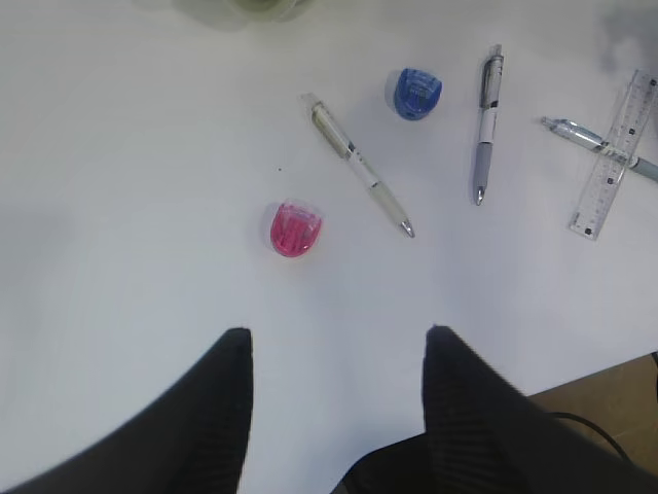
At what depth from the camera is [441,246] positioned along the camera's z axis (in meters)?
0.43

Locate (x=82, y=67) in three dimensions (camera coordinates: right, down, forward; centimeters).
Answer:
(-19.6, -12.9, 40.5)

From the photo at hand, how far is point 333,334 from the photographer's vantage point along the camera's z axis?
0.41 meters

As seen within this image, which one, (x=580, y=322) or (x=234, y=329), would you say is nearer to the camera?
(x=234, y=329)

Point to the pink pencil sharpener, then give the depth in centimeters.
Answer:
(295, 228), 39.8 centimeters

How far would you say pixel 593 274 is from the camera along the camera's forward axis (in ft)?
1.47

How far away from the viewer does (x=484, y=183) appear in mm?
436

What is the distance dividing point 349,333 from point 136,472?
13.80 inches

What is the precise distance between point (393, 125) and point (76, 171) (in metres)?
0.26

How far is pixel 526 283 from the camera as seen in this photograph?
0.44m

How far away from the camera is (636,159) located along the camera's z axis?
0.47 m

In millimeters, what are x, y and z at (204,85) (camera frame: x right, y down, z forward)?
(-104, -119, 418)

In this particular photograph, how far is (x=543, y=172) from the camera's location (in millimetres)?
454

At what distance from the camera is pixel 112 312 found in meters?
0.38

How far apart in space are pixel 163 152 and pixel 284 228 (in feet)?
0.38

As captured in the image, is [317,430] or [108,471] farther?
[317,430]

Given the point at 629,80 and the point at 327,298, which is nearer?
the point at 327,298

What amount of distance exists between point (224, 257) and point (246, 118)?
0.382ft
